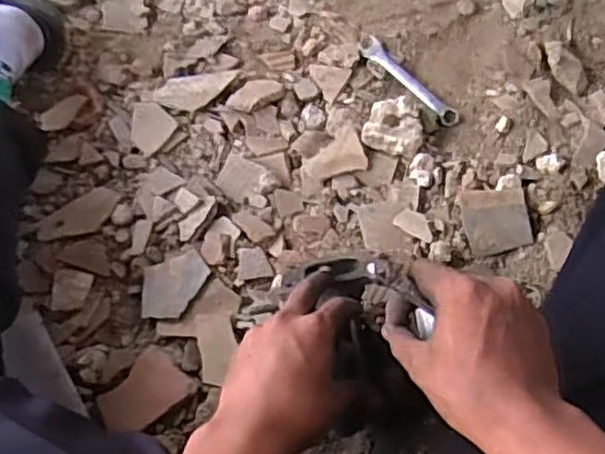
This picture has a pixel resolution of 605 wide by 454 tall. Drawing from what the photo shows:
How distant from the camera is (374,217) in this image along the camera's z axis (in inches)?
27.99

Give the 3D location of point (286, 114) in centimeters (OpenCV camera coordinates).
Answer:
(-1.7, -12.8, 79.8)

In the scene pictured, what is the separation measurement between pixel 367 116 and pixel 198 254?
0.250m

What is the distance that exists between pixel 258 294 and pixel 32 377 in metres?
0.207

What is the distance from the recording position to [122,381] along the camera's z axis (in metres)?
0.627

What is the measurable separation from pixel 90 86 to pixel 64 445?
47.5 cm

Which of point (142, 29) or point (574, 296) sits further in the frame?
point (142, 29)

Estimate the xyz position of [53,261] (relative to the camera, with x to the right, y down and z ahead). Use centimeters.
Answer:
(-24.4, 3.5, 70.8)

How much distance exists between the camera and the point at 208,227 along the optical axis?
715 millimetres

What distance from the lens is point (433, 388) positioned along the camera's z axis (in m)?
0.413

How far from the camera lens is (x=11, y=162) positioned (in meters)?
0.694

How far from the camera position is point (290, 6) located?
874 millimetres

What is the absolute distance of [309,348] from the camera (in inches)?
18.05

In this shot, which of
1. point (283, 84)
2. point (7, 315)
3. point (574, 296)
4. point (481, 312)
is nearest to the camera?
point (481, 312)

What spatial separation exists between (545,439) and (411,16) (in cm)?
60.0

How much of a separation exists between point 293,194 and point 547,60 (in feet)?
1.105

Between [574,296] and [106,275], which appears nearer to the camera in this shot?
[574,296]

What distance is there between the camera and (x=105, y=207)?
2.431 ft

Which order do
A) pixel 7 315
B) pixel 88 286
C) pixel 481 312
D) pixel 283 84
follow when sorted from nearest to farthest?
1. pixel 481 312
2. pixel 7 315
3. pixel 88 286
4. pixel 283 84

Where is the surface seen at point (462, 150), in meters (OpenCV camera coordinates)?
(0.176, -0.084, 0.747)

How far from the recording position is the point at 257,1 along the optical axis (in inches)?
34.67

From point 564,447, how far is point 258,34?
2.117 ft
